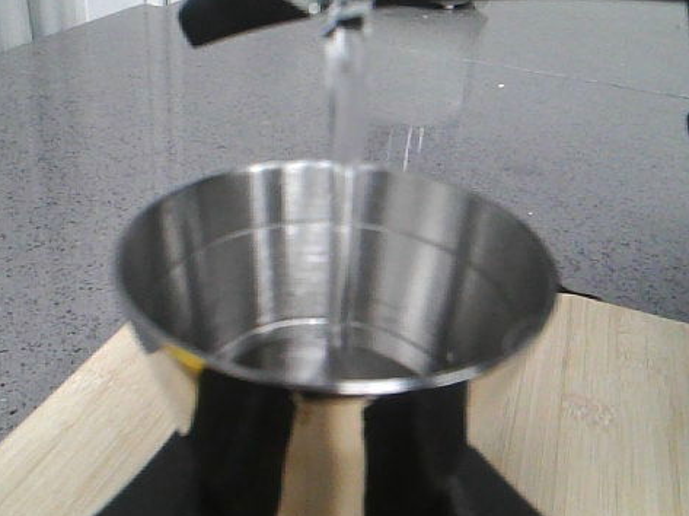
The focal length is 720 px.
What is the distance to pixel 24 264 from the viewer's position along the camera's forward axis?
36.0cm

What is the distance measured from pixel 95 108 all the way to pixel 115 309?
0.876 ft

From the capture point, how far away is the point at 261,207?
0.090m

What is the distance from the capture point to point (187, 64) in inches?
26.22

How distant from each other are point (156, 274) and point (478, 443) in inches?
8.08

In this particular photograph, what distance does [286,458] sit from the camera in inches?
2.68

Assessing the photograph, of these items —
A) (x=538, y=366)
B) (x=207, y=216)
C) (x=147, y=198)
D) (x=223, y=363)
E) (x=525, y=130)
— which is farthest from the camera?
(x=525, y=130)

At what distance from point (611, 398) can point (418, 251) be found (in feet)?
0.755

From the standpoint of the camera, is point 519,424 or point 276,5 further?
point 519,424

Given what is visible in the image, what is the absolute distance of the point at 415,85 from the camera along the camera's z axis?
26.90 inches

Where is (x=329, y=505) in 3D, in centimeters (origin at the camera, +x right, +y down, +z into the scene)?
(-0.2, 2.5, 7.5)

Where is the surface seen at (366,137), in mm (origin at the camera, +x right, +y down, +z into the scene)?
(17, -93, 556)

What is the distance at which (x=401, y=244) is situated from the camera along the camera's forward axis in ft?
0.310

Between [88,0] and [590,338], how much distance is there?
2.146 ft

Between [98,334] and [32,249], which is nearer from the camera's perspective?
[98,334]

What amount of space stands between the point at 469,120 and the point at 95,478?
0.462 metres

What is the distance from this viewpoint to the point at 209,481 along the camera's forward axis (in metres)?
0.081

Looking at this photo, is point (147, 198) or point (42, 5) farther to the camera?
point (42, 5)

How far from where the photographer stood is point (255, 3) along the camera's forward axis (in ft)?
0.308

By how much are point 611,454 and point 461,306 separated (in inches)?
7.81

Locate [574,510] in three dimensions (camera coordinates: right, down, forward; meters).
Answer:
(0.076, 0.083, 0.244)

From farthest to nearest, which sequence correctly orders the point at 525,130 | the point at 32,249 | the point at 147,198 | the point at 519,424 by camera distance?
the point at 525,130
the point at 147,198
the point at 32,249
the point at 519,424

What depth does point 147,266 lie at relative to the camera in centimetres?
8.1
